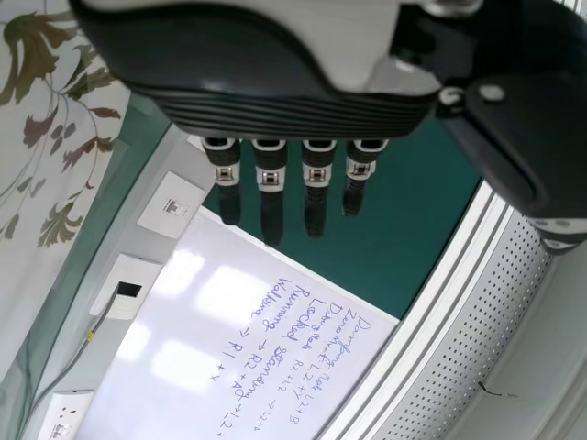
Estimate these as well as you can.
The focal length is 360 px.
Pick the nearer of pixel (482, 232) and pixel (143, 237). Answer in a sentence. Between pixel (482, 232) and pixel (143, 237), the lens is nearest to pixel (143, 237).
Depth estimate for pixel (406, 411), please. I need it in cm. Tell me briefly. Along the camera's viewing axis, pixel (406, 411) is 80.1 centimetres out.
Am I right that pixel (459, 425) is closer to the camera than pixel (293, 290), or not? nope
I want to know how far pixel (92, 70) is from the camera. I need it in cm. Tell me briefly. The camera is separated from pixel (92, 70) by 16.5 centimetres.
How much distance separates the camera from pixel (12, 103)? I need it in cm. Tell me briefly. The picture puts pixel (12, 103) at a depth of 11.7 centimetres.
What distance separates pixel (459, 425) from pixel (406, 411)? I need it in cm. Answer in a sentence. The vector from pixel (459, 425) to pixel (406, 411) has a length of 22.5 centimetres.
